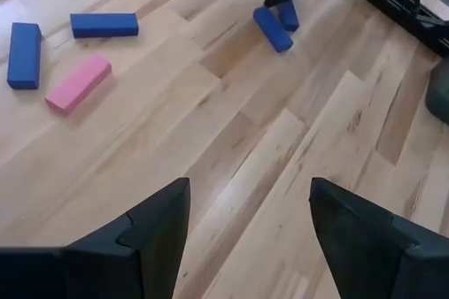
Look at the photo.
End to end, the pink block spans about 0.076 m.
The z-distance from the camera to the pink block is 0.297 m.
